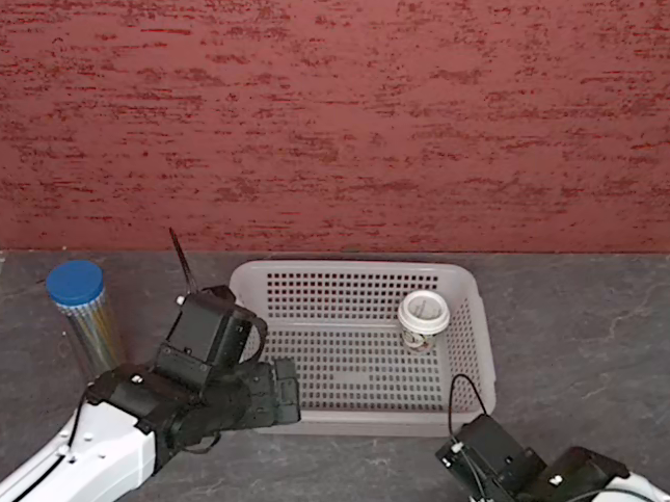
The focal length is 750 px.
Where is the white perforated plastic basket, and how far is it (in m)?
(340, 323), 1.130 m
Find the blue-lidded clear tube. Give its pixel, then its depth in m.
(78, 286), 0.911 m
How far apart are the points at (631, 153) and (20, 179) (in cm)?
92.6
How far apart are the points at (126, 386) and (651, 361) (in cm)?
82.9
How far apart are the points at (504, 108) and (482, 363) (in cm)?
36.5
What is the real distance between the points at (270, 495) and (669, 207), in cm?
78.0
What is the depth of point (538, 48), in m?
0.981
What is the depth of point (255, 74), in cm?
101.2
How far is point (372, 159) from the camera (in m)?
1.126
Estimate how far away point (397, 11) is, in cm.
94.0
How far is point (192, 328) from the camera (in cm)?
64.2
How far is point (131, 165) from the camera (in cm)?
113.1
